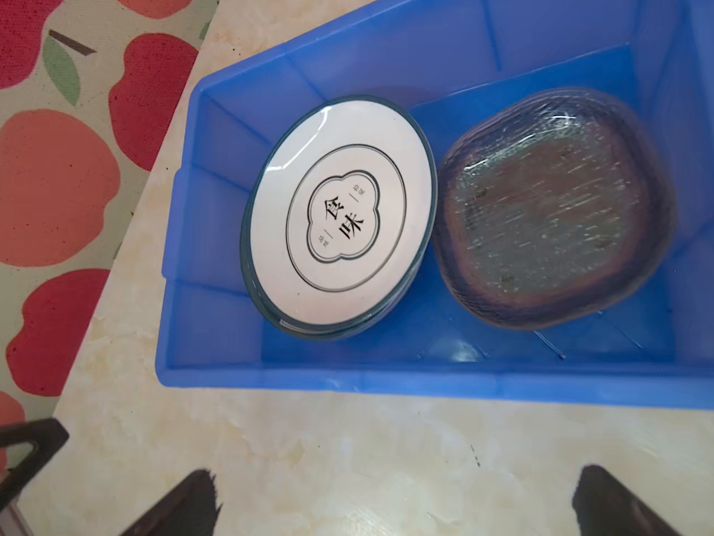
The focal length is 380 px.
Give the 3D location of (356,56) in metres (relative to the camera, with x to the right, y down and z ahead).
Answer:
(0.002, -0.153, 0.295)

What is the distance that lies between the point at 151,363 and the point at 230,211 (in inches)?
8.43

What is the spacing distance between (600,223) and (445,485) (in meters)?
0.20

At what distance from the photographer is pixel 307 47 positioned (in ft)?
0.96

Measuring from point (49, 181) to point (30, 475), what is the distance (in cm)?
41.7

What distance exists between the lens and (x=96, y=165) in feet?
1.81

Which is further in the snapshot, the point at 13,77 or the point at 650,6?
the point at 13,77

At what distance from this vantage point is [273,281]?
1.090ft

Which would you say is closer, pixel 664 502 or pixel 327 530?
pixel 664 502

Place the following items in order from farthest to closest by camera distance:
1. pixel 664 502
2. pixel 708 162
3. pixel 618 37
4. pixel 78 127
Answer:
pixel 78 127 → pixel 618 37 → pixel 664 502 → pixel 708 162

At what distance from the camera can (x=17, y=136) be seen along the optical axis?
0.48 metres

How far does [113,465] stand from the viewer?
455 millimetres

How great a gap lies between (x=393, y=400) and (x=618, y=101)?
24.9 centimetres

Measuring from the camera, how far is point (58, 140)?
515 millimetres

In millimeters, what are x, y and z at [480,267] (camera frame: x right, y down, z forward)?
(90, 0, 262)

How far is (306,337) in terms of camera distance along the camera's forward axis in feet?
0.99

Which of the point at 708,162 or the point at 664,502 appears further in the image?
the point at 664,502

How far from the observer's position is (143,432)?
1.446 ft

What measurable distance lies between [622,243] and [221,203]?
0.32m

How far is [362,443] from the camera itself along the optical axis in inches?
12.02

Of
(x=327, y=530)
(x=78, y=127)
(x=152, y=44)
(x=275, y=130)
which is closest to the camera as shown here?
(x=327, y=530)

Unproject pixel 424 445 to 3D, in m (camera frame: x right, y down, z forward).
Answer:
(0.053, 0.127, 0.279)

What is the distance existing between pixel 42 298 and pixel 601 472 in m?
0.67
